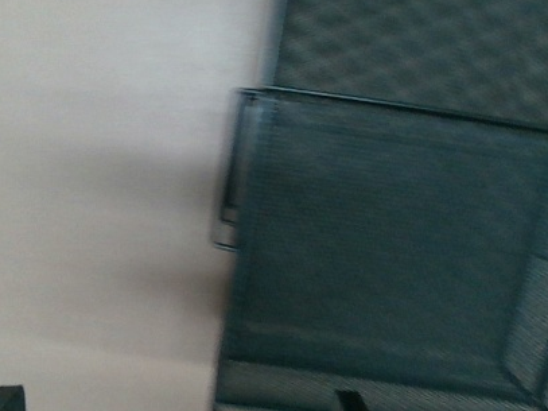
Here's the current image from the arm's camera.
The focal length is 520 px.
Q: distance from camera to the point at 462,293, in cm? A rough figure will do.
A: about 45 cm
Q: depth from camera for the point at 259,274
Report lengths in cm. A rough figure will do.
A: about 44 cm
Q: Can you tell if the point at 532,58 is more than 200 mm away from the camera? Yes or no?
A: yes
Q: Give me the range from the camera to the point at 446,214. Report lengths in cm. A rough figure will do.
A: about 44 cm
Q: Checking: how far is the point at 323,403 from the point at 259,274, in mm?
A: about 129 mm
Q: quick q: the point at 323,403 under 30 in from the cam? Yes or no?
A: yes
